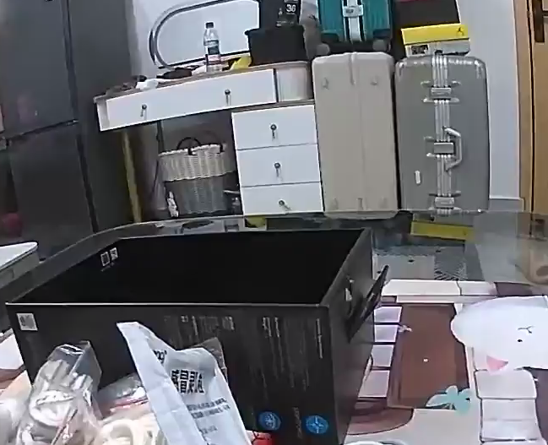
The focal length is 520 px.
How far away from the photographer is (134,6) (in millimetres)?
2547

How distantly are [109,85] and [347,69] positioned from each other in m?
1.205

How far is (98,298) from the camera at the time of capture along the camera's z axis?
326mm

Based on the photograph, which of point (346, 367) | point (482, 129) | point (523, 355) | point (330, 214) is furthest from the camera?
point (330, 214)

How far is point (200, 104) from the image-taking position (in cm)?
211.8

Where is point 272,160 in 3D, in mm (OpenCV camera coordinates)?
(-9, -251, 2105)

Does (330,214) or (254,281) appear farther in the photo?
(330,214)

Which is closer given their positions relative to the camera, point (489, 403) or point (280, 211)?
point (489, 403)

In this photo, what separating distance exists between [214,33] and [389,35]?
70.2 cm

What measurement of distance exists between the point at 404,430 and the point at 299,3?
202.3 centimetres

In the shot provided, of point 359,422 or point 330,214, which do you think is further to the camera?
point 330,214

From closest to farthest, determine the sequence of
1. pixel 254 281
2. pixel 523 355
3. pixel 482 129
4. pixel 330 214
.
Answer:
pixel 523 355 → pixel 254 281 → pixel 482 129 → pixel 330 214

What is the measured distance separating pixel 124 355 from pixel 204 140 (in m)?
2.344

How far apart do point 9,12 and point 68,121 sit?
0.713 m

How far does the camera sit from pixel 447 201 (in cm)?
189.1

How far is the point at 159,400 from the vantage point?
4.98 inches

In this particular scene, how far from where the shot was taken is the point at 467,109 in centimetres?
178.7

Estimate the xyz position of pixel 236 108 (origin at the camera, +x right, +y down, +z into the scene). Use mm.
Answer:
(-159, -469, 2088)

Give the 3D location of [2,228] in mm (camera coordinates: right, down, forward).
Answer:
(-1541, -42, 2672)

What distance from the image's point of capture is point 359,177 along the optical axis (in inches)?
79.10

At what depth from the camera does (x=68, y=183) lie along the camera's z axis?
2363 mm

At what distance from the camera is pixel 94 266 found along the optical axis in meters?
0.325

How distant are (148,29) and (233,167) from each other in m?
0.984
